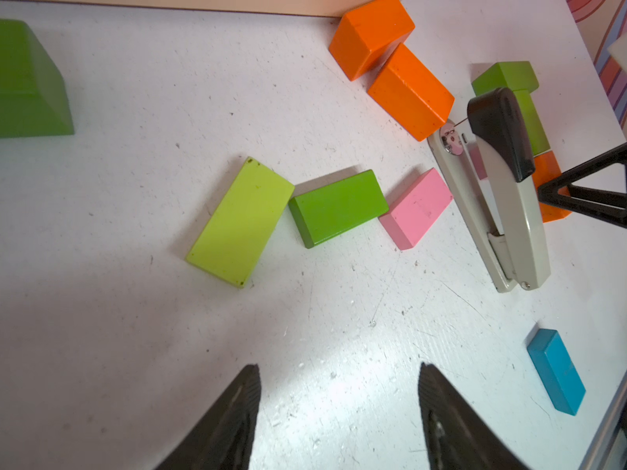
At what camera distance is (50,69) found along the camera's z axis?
123 mm

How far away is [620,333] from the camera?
27.3cm

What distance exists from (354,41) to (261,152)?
98 mm

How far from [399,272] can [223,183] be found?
127 millimetres

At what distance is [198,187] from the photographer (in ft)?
0.484

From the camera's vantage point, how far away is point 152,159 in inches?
5.62

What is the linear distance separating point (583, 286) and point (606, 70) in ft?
1.392

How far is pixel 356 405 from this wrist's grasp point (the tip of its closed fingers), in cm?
7.7

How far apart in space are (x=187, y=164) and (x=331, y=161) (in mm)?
87

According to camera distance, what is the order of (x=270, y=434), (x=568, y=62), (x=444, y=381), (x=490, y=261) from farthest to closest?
(x=568, y=62) → (x=490, y=261) → (x=270, y=434) → (x=444, y=381)

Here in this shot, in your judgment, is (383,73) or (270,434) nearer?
(270,434)

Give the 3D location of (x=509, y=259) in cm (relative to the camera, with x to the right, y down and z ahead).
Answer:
(16.1, 1.9, 20.2)

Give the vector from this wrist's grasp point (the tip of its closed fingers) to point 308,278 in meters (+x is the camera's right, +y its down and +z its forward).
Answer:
(-0.012, -0.025, 0.064)

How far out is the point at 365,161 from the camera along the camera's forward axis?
0.190 meters

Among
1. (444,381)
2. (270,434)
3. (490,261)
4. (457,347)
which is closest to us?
(444,381)

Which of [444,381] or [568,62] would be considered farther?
[568,62]

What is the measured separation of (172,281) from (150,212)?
0.034 metres

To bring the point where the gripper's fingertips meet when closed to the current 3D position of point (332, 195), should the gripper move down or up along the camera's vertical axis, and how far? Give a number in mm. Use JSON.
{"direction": "up", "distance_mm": 72}

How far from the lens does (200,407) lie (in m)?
0.131

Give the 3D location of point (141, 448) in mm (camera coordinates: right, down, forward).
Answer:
(-73, 86, 121)

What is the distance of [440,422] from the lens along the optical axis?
0.249 feet

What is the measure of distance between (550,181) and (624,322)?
0.218m

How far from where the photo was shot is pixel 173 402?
0.128 meters

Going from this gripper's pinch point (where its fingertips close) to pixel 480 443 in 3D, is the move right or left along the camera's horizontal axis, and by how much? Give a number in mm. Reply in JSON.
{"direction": "right", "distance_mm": 30}

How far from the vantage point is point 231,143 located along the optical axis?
15.8 centimetres

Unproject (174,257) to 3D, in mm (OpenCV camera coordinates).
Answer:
(-68, 10, 138)

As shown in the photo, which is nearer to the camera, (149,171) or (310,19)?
(149,171)
